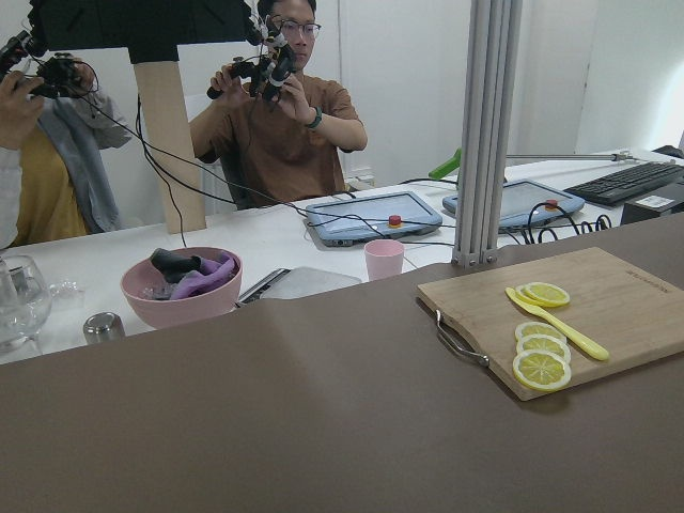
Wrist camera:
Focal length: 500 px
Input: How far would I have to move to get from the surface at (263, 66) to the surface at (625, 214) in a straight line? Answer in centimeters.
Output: 93.5
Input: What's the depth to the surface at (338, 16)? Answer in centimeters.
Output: 239.9
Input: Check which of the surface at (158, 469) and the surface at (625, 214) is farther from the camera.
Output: surface at (625, 214)
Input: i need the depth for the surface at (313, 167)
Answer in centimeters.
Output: 163.1
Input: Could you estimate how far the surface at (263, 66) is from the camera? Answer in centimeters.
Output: 125.1
